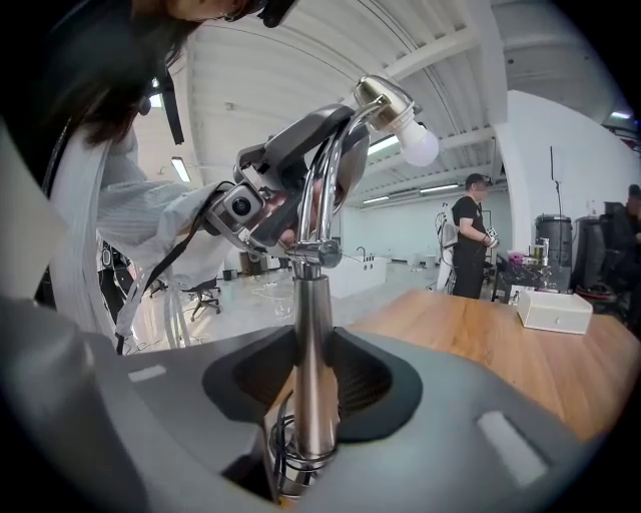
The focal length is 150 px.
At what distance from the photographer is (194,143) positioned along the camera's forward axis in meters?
1.930

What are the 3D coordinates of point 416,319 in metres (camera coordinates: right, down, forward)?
(0.330, 0.218, 0.433)

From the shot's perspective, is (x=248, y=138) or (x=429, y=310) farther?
(x=248, y=138)

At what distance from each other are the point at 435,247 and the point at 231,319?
6320mm

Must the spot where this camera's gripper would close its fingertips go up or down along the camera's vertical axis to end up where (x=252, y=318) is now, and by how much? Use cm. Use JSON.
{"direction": "down", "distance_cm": 91.8}

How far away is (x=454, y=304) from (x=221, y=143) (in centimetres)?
394.0

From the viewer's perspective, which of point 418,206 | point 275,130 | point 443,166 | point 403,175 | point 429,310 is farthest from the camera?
point 418,206

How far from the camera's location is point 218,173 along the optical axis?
3.487 meters

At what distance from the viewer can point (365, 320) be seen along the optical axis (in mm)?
476

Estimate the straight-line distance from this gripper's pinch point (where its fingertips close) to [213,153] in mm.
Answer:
4067

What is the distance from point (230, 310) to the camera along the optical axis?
228.6cm

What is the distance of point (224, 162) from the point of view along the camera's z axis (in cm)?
305.2

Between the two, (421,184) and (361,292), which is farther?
(421,184)

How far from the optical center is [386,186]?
4.907m

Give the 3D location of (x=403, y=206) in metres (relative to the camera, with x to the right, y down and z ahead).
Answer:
(3.216, -1.786, 5.138)

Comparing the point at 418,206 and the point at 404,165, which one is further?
the point at 418,206

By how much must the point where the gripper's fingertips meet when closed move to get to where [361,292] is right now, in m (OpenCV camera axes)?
(0.899, 0.732, 2.904)

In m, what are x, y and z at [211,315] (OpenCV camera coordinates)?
(-1.721, 0.991, 2.067)

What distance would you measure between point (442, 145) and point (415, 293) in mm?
3504

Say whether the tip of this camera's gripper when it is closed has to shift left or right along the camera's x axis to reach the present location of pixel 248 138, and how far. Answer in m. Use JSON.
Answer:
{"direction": "left", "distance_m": 1.336}

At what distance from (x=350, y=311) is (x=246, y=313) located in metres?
1.663

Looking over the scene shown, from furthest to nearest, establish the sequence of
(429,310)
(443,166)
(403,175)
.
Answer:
(403,175) → (443,166) → (429,310)

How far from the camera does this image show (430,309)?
0.480 metres

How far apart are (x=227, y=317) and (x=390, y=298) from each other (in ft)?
9.325

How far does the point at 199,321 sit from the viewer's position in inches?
72.83

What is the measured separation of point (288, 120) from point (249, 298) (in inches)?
131.45

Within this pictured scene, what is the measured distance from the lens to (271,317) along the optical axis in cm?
215.8
